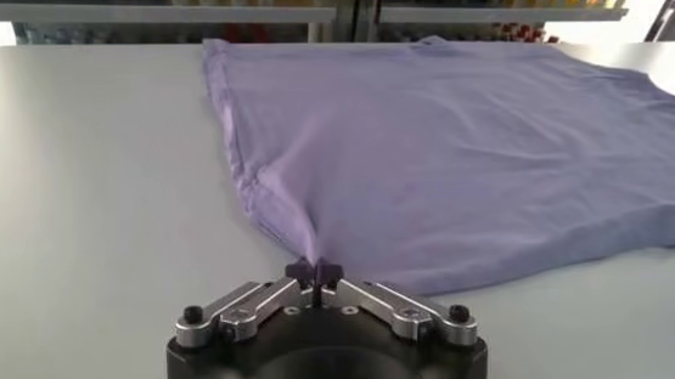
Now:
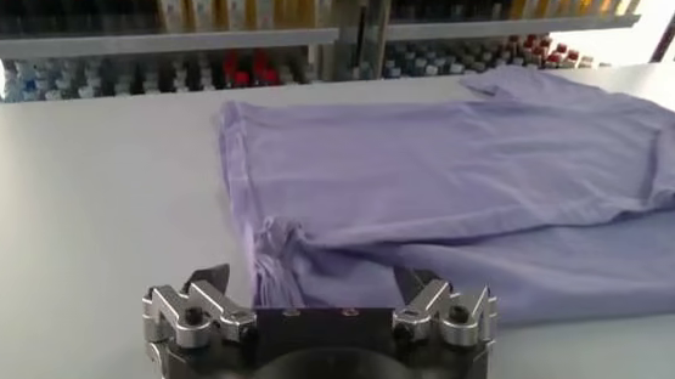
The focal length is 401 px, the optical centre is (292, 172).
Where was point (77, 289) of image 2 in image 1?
[90, 173]
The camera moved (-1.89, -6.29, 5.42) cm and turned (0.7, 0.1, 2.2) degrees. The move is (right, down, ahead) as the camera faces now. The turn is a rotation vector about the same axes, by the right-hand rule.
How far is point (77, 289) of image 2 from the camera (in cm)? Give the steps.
Match in image 1: (90, 173)
Lens distortion: small
With the camera's turn undone = (90, 173) rotated by (-0.7, -0.1, -2.2) degrees = (89, 186)
Disparity in y = 186 − 289 = -103 px
Pixels from centre = 186 − 172 = 14 px
Depth = (focal length × move down − pixels from centre × move ahead) ÷ disparity = (401 × (-6.29) − 14 × 5.42) ÷ (-103) = (-2522.29 − 75.88) ÷ (-103) = -2598.17 ÷ (-103) = 25.2 cm
